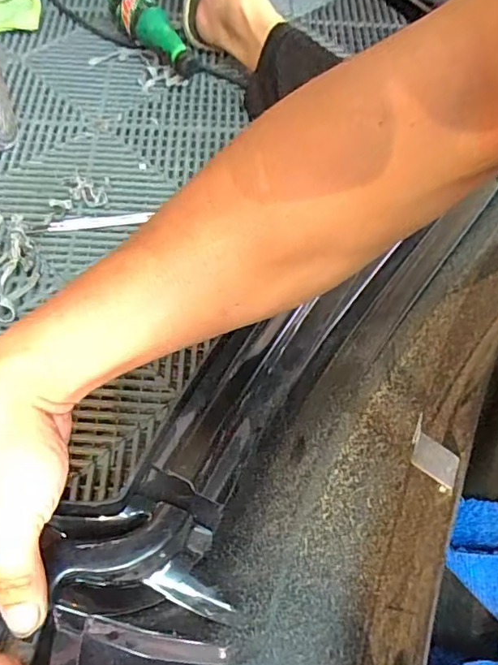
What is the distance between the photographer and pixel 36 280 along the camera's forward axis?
59.3 centimetres

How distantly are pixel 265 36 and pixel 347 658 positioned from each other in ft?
2.377

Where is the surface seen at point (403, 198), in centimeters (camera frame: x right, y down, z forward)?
(6.7, -5.7, 25.6)

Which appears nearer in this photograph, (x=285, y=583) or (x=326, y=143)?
(x=326, y=143)

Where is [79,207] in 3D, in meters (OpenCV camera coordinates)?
(-0.210, -0.150, 0.662)

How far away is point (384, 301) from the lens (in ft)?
1.363

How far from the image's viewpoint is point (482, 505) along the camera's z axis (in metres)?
0.348

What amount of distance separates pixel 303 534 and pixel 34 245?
0.461 meters

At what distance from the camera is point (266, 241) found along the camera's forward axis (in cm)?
24.3

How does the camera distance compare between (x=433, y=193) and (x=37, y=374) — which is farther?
(x=433, y=193)

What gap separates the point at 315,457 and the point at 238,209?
0.180 metres

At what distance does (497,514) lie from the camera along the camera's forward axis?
1.124 ft

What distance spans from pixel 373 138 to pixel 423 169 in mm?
28

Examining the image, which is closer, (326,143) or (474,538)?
(326,143)

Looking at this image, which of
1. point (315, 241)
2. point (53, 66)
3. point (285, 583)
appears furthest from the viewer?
point (53, 66)

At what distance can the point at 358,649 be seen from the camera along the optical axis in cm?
29.6

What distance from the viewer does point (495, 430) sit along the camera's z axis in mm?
388

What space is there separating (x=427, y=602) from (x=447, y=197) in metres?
0.193

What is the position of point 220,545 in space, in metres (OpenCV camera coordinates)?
(-0.017, 0.130, 0.308)

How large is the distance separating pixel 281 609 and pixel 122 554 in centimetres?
11.1

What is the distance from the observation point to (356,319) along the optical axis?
16.07 inches

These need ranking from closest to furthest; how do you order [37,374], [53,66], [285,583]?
[37,374] < [285,583] < [53,66]

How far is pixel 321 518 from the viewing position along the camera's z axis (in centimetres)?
34.5
